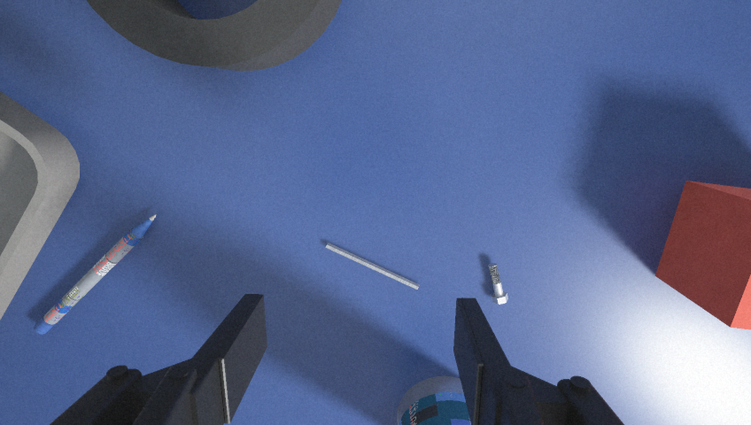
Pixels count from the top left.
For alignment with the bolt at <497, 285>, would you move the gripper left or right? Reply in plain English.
Right for the bolt at <497, 285>.
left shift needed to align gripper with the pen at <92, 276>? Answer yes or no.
yes
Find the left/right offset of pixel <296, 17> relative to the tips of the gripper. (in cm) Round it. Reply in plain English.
Should be 3 centimetres to the left.
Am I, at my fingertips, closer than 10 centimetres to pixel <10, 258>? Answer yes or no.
no
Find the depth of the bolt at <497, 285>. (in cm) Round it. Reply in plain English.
Close to 25 centimetres.
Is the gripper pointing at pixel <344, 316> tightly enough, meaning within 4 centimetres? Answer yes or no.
no
